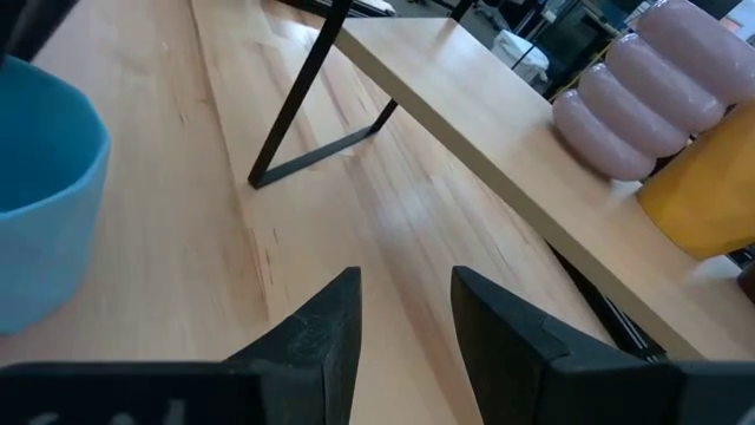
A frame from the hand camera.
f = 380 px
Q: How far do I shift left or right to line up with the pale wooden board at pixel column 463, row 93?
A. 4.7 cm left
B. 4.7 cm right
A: B
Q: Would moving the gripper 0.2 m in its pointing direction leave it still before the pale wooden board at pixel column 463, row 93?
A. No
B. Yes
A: A
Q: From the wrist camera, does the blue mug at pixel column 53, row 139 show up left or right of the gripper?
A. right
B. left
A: B
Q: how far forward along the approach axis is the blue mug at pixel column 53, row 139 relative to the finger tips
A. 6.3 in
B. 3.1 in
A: B
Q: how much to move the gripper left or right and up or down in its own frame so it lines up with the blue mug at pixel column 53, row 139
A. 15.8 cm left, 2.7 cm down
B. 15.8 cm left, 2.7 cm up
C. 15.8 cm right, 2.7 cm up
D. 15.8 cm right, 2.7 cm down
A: B
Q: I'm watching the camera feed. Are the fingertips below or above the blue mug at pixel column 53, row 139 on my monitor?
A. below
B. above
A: A
